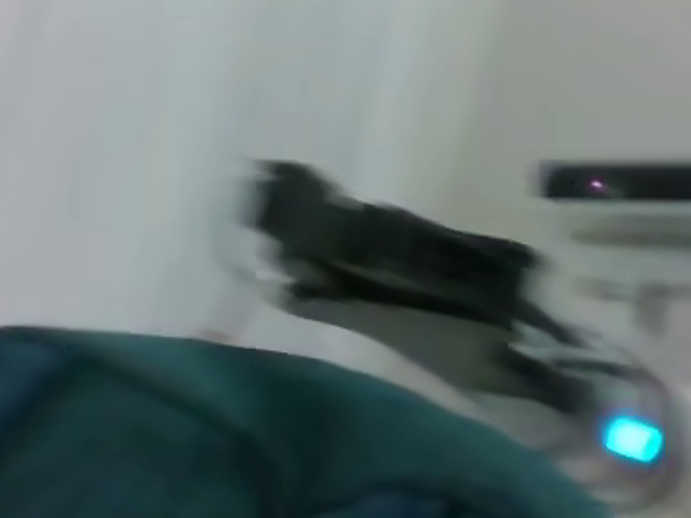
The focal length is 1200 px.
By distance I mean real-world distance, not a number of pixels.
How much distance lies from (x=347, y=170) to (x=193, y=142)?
0.352 metres

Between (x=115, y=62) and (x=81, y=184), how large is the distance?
3.21 inches

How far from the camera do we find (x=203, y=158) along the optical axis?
915mm

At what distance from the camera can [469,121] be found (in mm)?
1472

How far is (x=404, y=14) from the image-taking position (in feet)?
4.069

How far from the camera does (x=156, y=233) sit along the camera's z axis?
34.65 inches

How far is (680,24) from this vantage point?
1.435 metres

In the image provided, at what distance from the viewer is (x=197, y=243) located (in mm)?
953

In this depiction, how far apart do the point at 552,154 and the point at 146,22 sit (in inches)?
30.51

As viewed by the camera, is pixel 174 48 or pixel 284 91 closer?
pixel 174 48

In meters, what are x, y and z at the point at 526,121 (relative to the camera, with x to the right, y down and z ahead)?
(0.220, -0.168, 1.459)

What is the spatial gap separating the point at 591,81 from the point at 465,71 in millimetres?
151

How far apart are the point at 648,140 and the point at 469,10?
262mm

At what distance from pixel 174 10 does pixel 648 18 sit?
31.73 inches

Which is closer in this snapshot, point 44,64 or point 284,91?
point 44,64

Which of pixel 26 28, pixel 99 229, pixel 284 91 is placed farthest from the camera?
pixel 284 91

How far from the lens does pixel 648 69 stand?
4.715ft

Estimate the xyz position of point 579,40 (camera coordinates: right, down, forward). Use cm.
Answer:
(28.3, -26.5, 145.3)

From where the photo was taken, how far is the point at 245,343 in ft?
3.644

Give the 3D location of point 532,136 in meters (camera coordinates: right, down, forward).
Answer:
(0.226, -0.148, 1.456)

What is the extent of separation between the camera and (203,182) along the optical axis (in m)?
0.927

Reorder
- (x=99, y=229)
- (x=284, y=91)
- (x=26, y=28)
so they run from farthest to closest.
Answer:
(x=284, y=91)
(x=99, y=229)
(x=26, y=28)

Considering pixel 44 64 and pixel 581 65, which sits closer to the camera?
pixel 44 64
